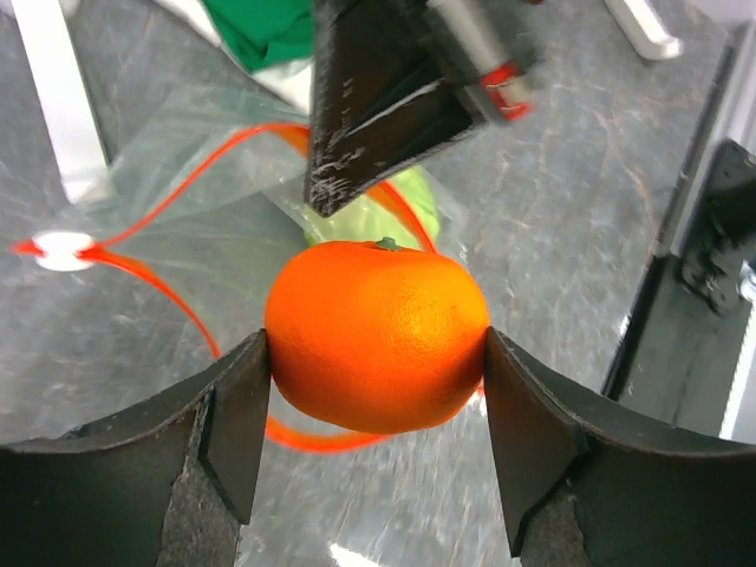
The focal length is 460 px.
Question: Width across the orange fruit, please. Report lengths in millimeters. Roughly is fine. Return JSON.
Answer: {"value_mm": 67}

